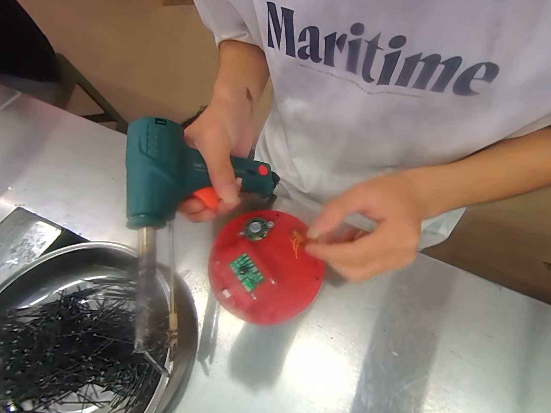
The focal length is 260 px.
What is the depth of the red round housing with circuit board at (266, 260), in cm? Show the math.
Opposite edges: (207, 267), (325, 267)
Real size ≈ 12.8 cm
Apparent size = 325 − 207 = 118 px
Distance from the camera = focal length × real size ÷ apparent size = 260 × 12.8 ÷ 118 = 28.2 cm
